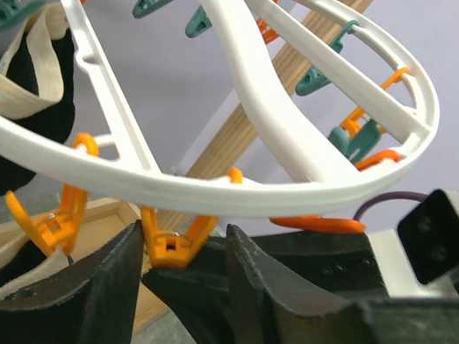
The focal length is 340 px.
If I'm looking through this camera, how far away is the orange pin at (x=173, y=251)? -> 15.8 cm
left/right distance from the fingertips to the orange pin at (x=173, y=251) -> 0.5 cm to the left
